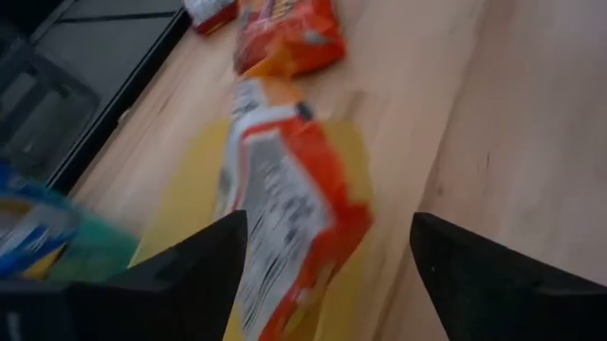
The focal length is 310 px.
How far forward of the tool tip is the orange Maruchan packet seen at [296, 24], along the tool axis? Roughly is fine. ~21 cm.
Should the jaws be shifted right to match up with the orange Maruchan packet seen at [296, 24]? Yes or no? No.
